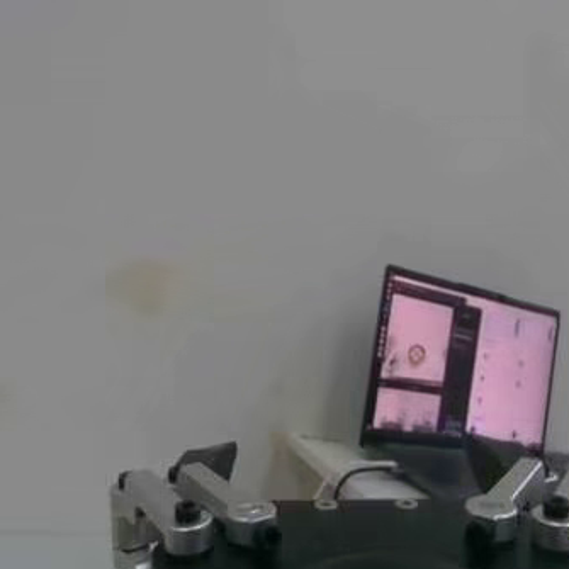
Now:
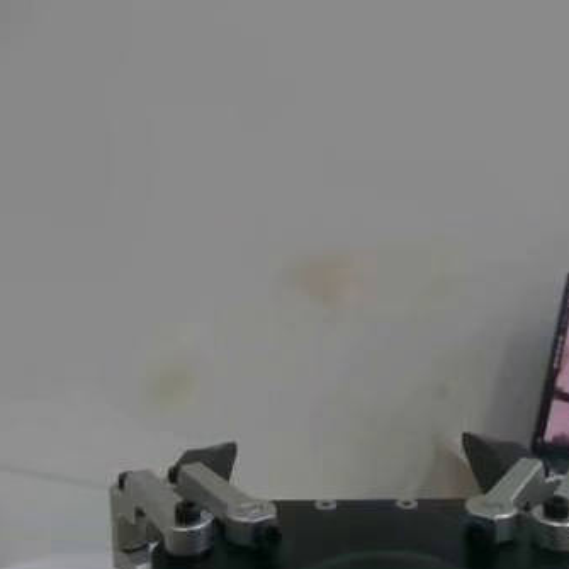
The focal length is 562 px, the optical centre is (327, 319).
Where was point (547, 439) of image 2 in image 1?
[376, 425]
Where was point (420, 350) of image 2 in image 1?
[251, 350]
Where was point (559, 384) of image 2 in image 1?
[384, 372]
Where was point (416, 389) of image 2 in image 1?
[251, 389]
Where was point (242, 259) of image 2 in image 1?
[50, 271]
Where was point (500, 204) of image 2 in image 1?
[321, 201]
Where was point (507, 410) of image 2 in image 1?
[336, 402]
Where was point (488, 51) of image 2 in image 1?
[298, 51]
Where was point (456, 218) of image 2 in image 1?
[277, 217]
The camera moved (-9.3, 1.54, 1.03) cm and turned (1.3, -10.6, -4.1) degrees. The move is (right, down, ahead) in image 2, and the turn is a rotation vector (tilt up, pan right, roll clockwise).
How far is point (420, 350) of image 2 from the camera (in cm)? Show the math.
Same point in image 1: (251, 350)
Lens distortion: small
With the camera's turn undone = (251, 350) rotated by (-1.3, 10.6, 4.1) degrees = (353, 361)
Parallax in x = 353 - 420 = -67 px
Pixels from centre = 353 - 327 = 26 px
Depth = (focal length × move right - pixels from centre × move ahead) / parallax = (562 × (-9.3) - 26 × 1.03) / (-67) = (-5226.6 - 26.78) / (-67) = -5253.38 / (-67) = 78.4 cm
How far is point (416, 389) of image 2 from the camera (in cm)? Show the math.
Same point in image 1: (251, 389)
Lens distortion: small
With the camera's turn undone = (251, 389) rotated by (-1.3, 10.6, 4.1) degrees = (350, 399)
Parallax in x = 350 - 416 = -66 px
Pixels from centre = 350 - 327 = 23 px
Depth = (focal length × move right - pixels from centre × move ahead) / parallax = (562 × (-9.3) - 23 × 1.03) / (-66) = (-5226.6 - 23.69) / (-66) = -5250.29 / (-66) = 79.5 cm
